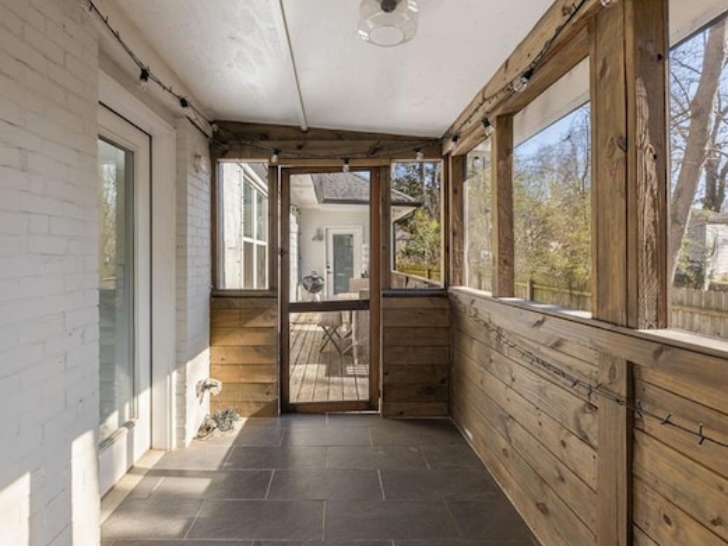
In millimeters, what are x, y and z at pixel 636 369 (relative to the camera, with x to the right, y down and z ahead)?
(861, 306, 1450)

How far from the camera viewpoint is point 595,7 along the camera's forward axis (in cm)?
162

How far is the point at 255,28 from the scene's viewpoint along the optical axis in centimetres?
208

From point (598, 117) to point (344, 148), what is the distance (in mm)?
2301

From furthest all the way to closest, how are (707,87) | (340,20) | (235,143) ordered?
1. (235,143)
2. (340,20)
3. (707,87)

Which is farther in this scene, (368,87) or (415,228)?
(415,228)

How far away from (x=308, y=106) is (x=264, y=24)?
1.07 meters

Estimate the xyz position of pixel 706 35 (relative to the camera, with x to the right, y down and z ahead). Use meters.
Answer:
(1.05, -0.73, 1.41)

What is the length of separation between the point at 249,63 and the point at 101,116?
86 centimetres

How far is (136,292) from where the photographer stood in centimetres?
279

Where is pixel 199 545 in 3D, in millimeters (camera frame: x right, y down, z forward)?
(-772, 1269, 1998)

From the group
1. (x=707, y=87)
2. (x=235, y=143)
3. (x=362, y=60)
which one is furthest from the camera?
(x=235, y=143)

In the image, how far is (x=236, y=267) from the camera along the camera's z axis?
3.75 meters

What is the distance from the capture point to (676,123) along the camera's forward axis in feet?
4.80

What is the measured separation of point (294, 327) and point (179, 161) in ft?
5.37

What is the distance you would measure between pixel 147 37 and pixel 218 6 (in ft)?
1.72

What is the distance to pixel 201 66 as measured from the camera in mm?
2491

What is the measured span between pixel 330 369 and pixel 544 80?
2772 mm

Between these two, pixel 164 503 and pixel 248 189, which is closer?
pixel 164 503

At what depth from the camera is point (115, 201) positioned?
2.51 meters

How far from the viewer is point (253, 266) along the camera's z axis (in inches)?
150

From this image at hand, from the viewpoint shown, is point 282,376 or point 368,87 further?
point 282,376

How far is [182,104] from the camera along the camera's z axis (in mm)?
2767
